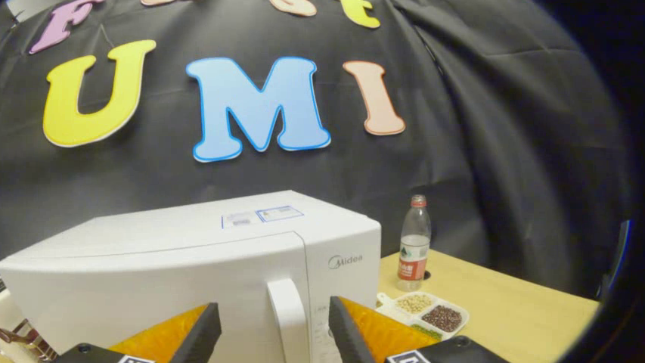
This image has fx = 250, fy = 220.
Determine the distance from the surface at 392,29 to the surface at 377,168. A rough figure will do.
82 cm
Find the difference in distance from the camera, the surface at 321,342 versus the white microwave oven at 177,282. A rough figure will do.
6 cm
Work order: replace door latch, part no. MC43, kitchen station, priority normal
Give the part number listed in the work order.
MC43
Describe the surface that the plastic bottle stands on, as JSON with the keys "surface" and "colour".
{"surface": "table", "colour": "light yellowish tan"}
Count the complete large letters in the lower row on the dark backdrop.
Three letters
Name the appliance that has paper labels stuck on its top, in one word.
Microwave
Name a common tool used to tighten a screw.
A screwdriver
